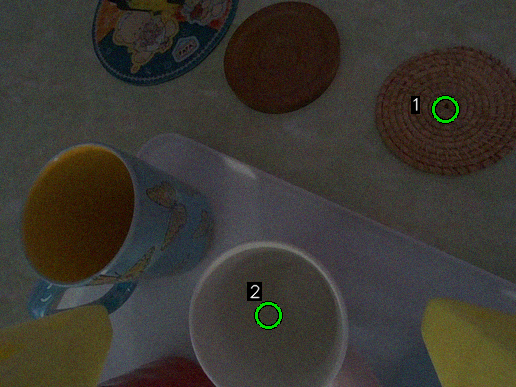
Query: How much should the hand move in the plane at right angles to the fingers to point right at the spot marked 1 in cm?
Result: 14.5 right and 3.0 up
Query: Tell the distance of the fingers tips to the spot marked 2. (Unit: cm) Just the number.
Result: 15.3
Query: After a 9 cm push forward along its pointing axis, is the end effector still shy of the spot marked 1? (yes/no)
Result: yes
